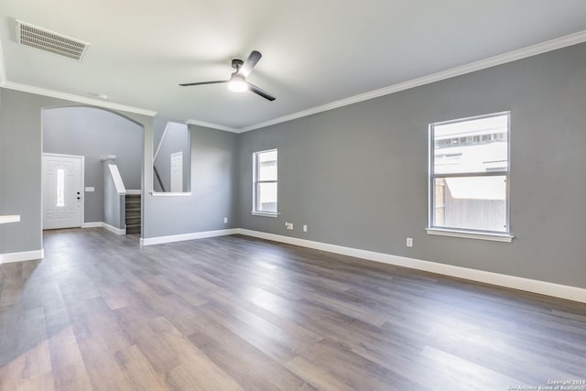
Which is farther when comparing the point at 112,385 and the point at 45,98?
the point at 45,98

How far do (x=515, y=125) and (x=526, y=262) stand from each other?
1534mm

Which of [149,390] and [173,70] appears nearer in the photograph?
[149,390]

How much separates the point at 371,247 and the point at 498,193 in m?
1.81

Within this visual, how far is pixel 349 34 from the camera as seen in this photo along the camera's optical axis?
2617 mm

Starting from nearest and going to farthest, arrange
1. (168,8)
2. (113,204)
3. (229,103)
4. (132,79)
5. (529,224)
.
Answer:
(168,8) < (529,224) < (132,79) < (229,103) < (113,204)

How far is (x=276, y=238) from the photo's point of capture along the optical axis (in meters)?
5.66

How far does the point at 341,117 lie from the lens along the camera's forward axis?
4.56m

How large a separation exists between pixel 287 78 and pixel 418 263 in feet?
10.4

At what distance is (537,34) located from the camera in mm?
2584

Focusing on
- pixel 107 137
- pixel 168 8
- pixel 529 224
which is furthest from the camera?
pixel 107 137

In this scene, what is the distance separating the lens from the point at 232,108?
4926 mm

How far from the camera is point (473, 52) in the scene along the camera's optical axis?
2930mm

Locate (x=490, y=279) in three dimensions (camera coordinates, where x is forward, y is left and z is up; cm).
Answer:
(309, -234, -100)

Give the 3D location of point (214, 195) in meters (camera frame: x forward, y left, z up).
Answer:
(6.25, 1.88, 0.00)

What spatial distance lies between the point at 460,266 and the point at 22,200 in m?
6.34

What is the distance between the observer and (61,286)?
2.96 meters

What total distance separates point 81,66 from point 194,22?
1905mm

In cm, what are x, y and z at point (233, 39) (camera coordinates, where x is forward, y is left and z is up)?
(268, 61, 160)

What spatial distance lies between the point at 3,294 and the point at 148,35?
10.1 feet

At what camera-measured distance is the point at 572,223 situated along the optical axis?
2.65 m

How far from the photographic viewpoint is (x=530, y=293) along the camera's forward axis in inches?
110
